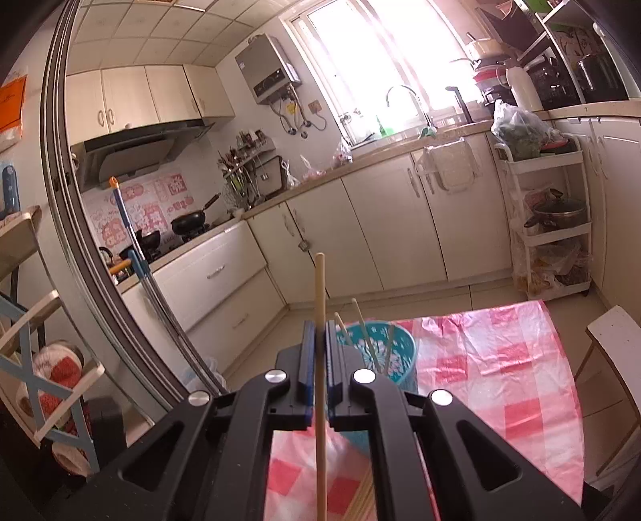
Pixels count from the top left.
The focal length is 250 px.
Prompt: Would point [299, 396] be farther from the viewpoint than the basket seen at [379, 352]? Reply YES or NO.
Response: NO

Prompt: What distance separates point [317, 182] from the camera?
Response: 1226 mm

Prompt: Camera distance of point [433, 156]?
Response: 802 mm

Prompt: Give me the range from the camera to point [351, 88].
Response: 1384 mm

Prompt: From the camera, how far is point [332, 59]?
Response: 1322 mm

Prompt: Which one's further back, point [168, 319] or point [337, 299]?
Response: Point [337, 299]

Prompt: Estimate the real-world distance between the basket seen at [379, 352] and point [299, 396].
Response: 241 mm

